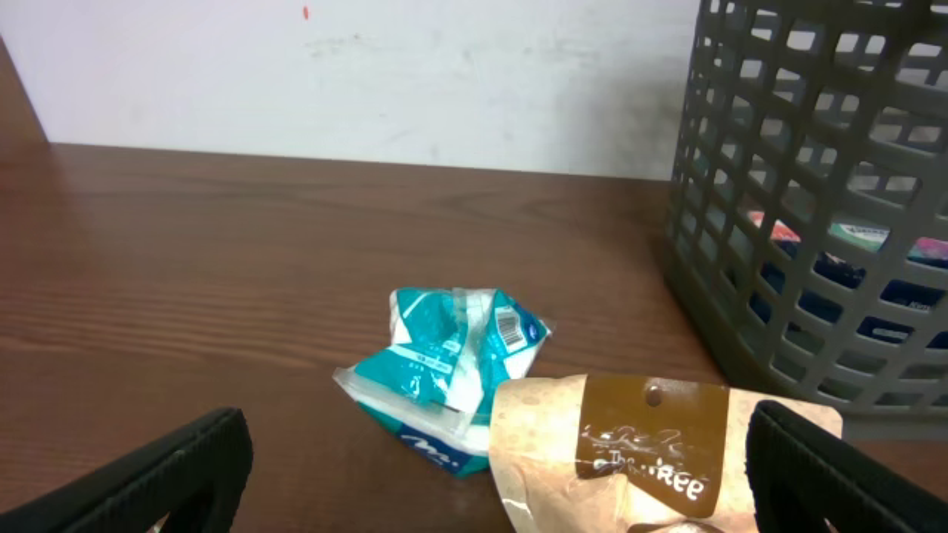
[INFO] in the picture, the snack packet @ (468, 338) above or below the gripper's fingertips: above
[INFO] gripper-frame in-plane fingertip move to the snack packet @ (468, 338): left 4 mm, down 82 mm
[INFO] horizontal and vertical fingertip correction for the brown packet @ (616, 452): right 67 mm, down 106 mm
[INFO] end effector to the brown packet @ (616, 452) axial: 95 mm
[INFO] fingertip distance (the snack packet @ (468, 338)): 175 mm
